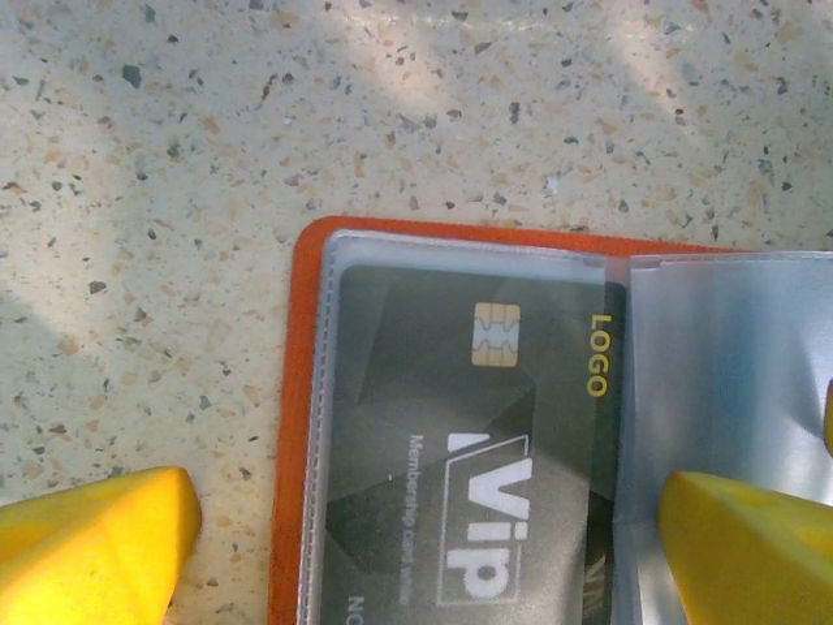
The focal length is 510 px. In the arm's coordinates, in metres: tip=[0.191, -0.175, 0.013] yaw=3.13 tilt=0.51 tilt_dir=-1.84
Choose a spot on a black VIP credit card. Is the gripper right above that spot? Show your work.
Black VIP credit card: pixel (470, 465)
Where the gripper would land: (423, 498)
Gap right in the picture ≈ 0.008 m
Gap up in the picture ≈ 0.006 m
Picture right, in the arm's axes = (cos(yaw), sin(yaw)) = (cos(3.13), sin(3.13)) = (-1.000, 0.012)
Picture up, in the arm's axes = (-sin(yaw), cos(yaw)) = (-0.012, -1.000)
Move = gap right × picture right + gap up × picture up = 0.008 × (-1.000, 0.012) + 0.006 × (-0.012, -1.000) = (-0.008, -0.006) m
Goal = tip + move = (0.191, -0.175) + (-0.008, -0.006) = (0.183, -0.181) m
Length of the move = √((-0.008)² + (-0.006)²) = 0.010 m
Lined up (within 0.02 m)? 0.010 < 0.02, so yes
